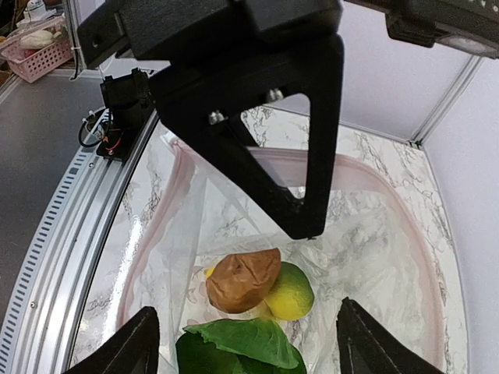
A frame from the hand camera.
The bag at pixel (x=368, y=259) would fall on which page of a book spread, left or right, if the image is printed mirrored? left
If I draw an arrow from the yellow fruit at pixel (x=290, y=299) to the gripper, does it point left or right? left
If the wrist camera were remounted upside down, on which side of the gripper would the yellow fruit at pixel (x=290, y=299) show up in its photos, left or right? left
